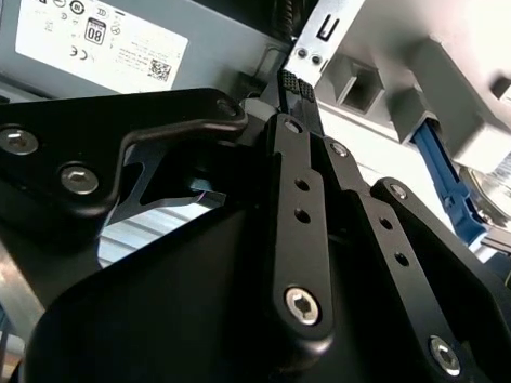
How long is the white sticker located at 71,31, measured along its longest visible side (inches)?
around 3.1 inches

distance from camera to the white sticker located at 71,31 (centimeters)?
Somewhere near 20.5 centimeters.

